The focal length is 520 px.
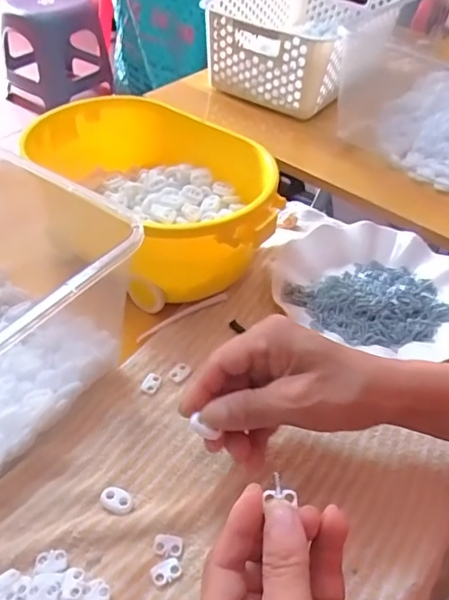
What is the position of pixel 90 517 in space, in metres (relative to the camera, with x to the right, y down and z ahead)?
(-0.088, 0.143, 0.329)

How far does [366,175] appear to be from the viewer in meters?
0.699

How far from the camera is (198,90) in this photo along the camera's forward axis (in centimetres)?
79.8

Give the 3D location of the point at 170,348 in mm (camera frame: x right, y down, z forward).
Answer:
(-46, 41, 433)

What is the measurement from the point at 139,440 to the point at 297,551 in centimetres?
16.7

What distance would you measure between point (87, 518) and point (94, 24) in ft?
5.598

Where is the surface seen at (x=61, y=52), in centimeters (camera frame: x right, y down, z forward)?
(-53.9, -81.4, 174.1)

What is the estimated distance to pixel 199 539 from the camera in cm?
32.7

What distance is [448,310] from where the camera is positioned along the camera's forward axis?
47.1 cm

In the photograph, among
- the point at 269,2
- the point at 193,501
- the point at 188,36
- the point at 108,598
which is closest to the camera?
the point at 108,598

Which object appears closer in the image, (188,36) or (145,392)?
(145,392)

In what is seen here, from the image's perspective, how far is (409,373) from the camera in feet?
1.065

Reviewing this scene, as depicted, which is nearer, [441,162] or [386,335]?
[386,335]

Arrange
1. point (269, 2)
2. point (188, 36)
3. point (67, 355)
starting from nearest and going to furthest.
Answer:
point (67, 355) → point (269, 2) → point (188, 36)

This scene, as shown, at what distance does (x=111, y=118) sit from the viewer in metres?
0.528

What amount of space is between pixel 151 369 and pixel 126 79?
4.067 feet

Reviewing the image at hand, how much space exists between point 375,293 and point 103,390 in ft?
0.843

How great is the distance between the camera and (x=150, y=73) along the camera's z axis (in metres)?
1.383

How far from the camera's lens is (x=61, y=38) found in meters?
1.681

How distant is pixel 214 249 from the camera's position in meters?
0.414

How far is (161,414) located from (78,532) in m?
0.104

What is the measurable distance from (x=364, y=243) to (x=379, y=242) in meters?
0.015

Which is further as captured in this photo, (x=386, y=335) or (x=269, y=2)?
(x=269, y=2)
